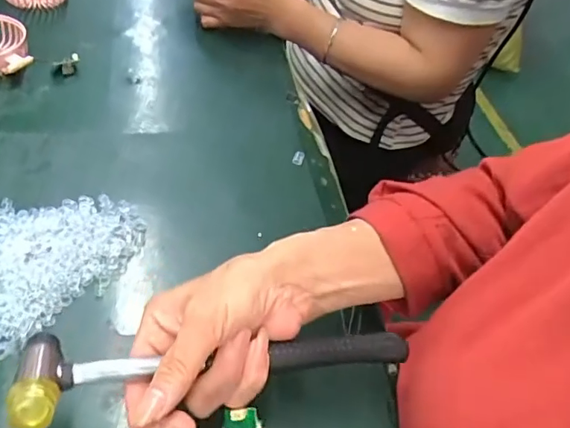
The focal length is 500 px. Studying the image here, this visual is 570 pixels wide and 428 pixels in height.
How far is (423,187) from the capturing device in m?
0.392

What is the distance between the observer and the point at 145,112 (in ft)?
1.715

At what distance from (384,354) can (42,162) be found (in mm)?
348

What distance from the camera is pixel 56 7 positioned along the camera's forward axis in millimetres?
623

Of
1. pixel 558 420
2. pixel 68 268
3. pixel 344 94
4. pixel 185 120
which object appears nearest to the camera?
pixel 558 420

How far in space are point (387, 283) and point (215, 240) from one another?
156 mm

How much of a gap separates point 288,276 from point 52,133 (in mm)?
311

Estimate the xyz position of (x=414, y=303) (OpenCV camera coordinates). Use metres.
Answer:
(0.093, 0.064, 0.383)

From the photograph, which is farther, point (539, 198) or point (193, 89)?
point (193, 89)

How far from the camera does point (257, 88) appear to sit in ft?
1.898

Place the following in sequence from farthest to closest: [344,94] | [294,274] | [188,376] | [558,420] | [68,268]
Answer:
1. [344,94]
2. [68,268]
3. [294,274]
4. [188,376]
5. [558,420]

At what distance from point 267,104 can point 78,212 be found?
245mm

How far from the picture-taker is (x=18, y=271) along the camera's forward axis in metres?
0.374

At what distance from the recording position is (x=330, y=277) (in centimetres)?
34.1

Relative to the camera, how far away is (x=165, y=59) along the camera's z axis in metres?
0.572

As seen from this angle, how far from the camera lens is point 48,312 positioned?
1.204 feet

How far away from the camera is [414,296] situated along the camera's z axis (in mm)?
381

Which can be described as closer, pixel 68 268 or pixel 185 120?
pixel 68 268

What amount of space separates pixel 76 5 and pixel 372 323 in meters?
0.562

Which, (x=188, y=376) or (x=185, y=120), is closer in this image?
(x=188, y=376)

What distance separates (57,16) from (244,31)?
9.82 inches

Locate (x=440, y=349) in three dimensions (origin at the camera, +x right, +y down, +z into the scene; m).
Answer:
(0.099, 0.087, 0.343)

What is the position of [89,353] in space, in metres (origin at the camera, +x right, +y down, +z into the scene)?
(-0.143, 0.100, 0.358)
